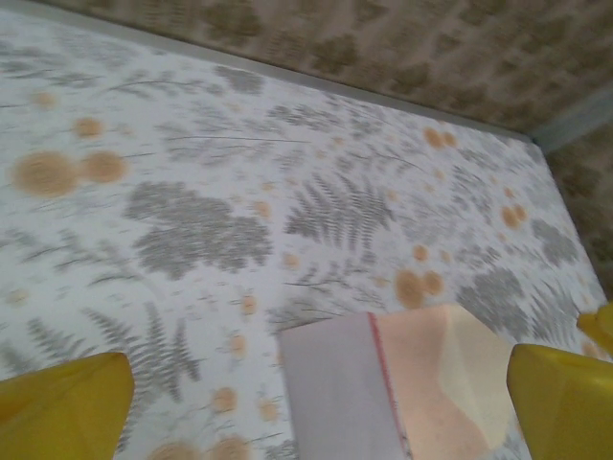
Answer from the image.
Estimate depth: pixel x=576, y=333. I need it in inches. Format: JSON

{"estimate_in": 22.6}

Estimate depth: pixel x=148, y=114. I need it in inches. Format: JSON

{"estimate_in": 13.7}

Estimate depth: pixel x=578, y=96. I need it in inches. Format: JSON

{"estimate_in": 27.7}

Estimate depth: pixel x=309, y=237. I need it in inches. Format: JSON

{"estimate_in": 15.3}

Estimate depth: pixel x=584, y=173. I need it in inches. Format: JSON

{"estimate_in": 29.7}

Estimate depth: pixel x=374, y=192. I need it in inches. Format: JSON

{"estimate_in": 18.3}

